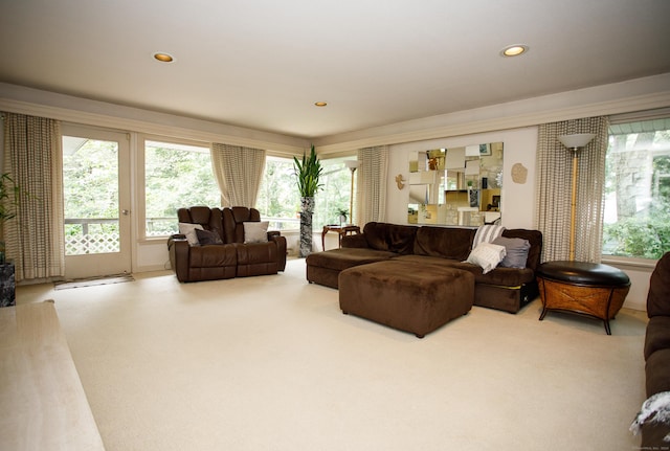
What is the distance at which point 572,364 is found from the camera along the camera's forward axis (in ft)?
7.64

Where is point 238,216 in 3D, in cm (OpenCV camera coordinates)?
(-159, -16, 550)

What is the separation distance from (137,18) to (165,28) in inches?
7.8

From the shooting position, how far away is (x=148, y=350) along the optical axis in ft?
7.97

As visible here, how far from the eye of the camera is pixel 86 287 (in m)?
4.16

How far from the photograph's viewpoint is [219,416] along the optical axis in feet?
5.57

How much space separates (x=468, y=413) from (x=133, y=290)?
3.88 m

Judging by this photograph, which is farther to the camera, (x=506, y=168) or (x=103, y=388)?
(x=506, y=168)

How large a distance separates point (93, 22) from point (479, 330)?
13.1 ft

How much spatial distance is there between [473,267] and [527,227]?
1.19 meters

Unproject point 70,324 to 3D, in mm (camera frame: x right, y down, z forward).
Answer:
(-2270, 854, 2871)

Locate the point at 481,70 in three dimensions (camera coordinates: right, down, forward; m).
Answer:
(1.44, -1.53, 3.29)

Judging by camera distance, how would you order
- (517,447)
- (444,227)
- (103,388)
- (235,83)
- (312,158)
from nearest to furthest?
(517,447) → (103,388) → (235,83) → (444,227) → (312,158)

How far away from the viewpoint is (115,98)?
446 cm

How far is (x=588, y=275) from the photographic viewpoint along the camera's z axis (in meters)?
2.90

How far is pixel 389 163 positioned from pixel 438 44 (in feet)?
9.94

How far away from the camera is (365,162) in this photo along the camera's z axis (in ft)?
19.7

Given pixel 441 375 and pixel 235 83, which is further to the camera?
pixel 235 83

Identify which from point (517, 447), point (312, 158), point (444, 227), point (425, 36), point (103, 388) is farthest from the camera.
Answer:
point (312, 158)

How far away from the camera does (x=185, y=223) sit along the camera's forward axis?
4961mm

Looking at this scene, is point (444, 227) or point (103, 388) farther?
point (444, 227)

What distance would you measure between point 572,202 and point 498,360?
2.39 m

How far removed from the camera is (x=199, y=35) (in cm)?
269
